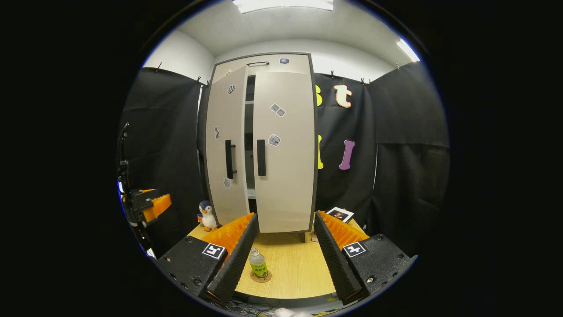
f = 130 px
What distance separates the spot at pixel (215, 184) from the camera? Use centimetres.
about 56.9 centimetres
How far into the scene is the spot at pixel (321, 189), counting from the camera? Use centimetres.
about 110.1 centimetres
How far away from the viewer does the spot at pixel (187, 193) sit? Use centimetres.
about 92.6 centimetres
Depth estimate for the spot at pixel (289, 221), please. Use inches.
about 22.4 inches
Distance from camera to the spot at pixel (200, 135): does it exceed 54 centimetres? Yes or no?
yes
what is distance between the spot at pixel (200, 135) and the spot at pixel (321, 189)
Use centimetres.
about 125.0 centimetres
